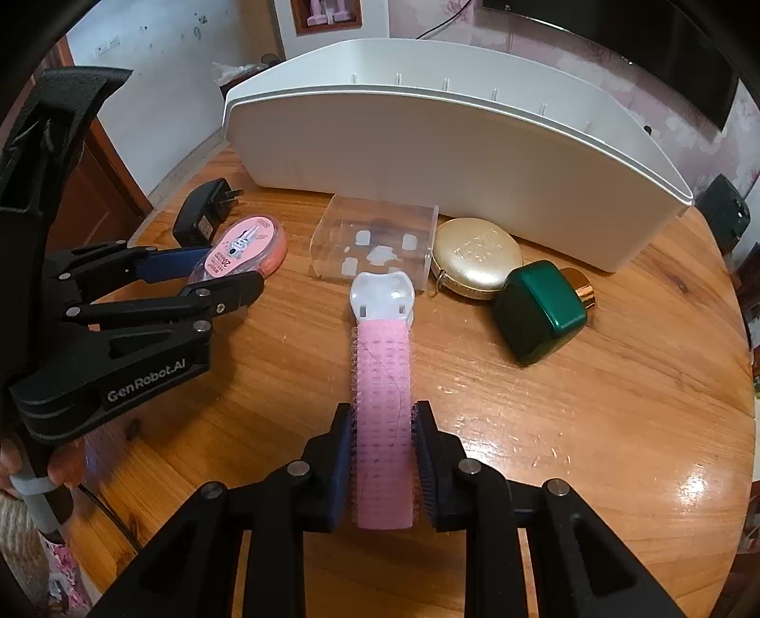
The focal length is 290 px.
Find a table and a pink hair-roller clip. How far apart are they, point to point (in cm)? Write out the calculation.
Table: pixel (570, 404), depth ≈ 11.4 cm
Pink hair-roller clip: pixel (383, 404), depth ≈ 11.1 cm
Gap across the image ≈ 8.8 cm
Depth gap = 11.4 - 11.1 = 0.3 cm
Distance = √(gap across the image² + depth gap²) = √(8.8² + 0.3²) = 8.8 cm
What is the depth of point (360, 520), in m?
0.09
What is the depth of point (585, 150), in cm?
9.2
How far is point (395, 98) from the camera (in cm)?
10.7
